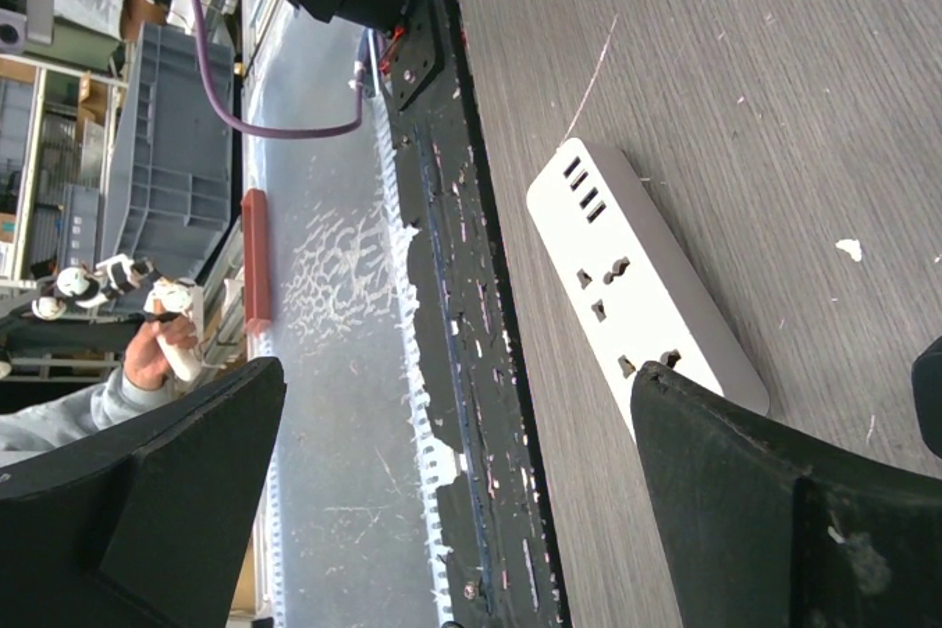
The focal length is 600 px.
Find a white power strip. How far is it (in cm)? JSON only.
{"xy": [650, 318], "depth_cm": 25.6}
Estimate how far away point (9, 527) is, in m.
0.062
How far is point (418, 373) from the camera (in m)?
0.468
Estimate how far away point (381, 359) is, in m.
0.521
